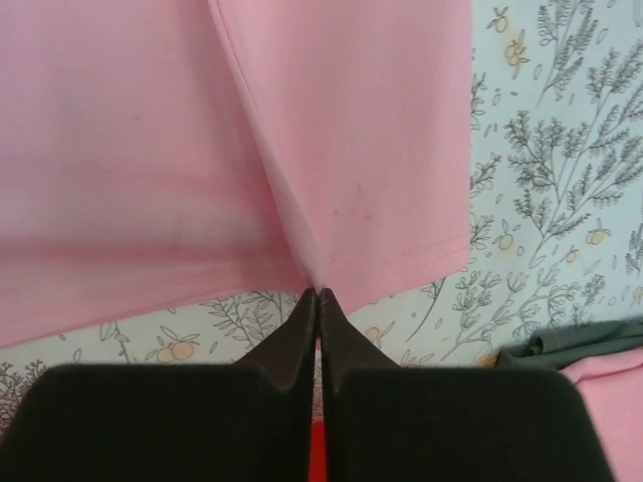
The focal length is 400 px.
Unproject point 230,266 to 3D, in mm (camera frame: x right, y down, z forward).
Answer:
(-41, 10, 178)

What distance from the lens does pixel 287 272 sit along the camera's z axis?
188 millimetres

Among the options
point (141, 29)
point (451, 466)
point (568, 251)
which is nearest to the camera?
point (451, 466)

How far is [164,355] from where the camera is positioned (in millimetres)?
182

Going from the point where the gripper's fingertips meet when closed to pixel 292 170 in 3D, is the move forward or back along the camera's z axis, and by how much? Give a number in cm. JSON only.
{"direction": "forward", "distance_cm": 2.1}

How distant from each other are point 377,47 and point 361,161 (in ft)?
0.152

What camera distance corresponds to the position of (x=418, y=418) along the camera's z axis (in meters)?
0.031

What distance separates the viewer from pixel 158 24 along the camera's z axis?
13.3cm

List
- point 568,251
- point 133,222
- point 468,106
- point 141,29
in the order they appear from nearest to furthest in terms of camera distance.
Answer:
1. point 141,29
2. point 133,222
3. point 468,106
4. point 568,251

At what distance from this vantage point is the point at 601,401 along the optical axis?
0.825ft

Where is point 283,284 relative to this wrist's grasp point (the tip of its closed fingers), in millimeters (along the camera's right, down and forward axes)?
(-17, -1, 39)

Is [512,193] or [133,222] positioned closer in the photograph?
[133,222]

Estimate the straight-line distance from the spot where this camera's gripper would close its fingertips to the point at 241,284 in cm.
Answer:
4.8

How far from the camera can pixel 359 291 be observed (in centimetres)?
20.3

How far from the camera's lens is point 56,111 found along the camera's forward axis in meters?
0.135

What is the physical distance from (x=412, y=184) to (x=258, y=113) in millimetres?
78

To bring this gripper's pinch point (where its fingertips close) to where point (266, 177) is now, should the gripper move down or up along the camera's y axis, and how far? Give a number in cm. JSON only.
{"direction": "up", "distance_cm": 4.8}

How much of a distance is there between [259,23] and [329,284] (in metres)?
0.116

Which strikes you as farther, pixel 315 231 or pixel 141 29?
pixel 315 231

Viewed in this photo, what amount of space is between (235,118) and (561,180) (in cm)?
17.3

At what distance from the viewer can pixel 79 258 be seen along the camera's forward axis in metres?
0.157

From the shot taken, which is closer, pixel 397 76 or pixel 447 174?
pixel 397 76

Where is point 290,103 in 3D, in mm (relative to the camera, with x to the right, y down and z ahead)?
(-13, -57, 160)

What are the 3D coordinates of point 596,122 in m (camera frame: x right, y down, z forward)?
(0.143, -0.064, 0.203)

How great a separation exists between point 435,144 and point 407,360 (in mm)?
124

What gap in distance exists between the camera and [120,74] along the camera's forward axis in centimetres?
13.6
